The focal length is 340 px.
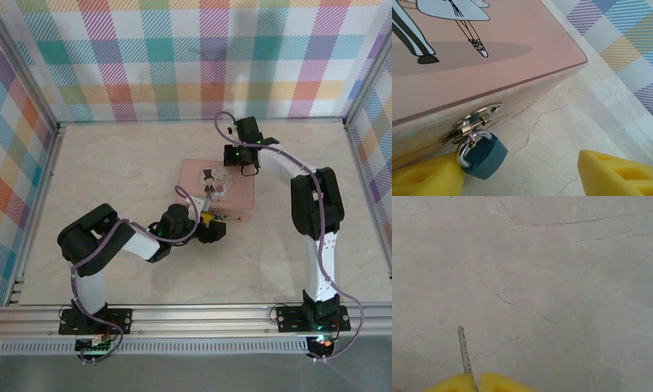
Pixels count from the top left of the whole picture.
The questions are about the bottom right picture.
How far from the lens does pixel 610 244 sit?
6.45 inches

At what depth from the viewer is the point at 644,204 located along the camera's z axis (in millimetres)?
164

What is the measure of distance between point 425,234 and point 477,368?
0.243 feet

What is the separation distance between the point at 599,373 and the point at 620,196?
0.270 feet

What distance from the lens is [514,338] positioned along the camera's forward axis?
0.541ft

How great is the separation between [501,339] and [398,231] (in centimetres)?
8.1

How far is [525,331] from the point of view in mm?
165

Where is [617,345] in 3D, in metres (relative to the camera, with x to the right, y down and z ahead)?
(0.041, 0.023, 0.160)

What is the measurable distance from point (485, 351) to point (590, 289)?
5.8cm

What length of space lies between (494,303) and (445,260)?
3.4 cm

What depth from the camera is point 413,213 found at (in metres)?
0.18

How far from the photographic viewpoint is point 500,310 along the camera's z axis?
0.547ft

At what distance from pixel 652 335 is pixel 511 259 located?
2.81 inches

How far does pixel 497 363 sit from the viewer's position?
16.5 centimetres

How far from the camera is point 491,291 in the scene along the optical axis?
168 mm

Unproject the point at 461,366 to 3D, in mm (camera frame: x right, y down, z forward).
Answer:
(-30, 35, 166)

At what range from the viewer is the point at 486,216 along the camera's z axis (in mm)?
172

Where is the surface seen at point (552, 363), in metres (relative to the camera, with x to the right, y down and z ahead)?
(0.013, 0.032, 0.162)
